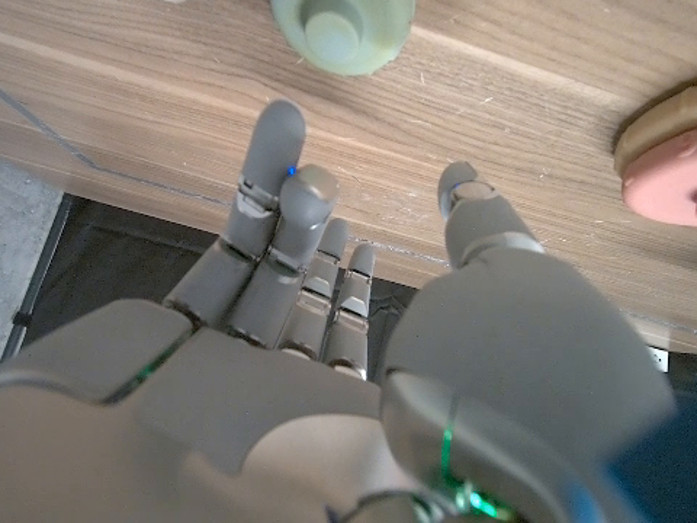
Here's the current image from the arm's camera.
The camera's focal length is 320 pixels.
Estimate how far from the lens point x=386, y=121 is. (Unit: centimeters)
23.2
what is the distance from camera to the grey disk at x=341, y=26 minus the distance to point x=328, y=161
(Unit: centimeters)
-16.5
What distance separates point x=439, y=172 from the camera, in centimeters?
28.1
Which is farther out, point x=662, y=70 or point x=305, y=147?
point x=305, y=147
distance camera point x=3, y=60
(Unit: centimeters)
25.6
